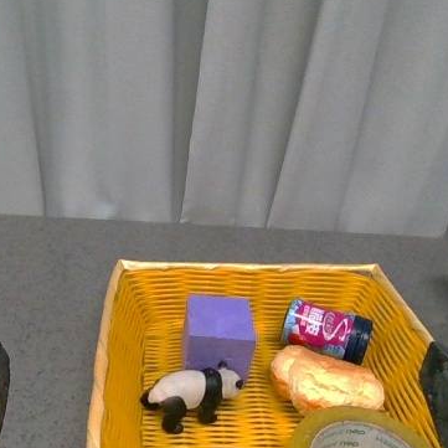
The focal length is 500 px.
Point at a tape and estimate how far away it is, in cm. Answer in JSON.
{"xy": [359, 437], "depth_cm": 37.3}
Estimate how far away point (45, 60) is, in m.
0.612
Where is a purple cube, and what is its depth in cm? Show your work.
Location: (219, 334)
Opposite edges: (184, 330), (254, 340)
Size in pixels = sqrt((254 - 184)**2 + (340 - 330)**2) = 71 px
Actual size ~ 6.0 cm
Depth = focal length * actual size / size in pixels = 500 * 6.0 / 71 = 42.3 cm
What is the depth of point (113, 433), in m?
0.356
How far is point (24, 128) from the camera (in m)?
0.650
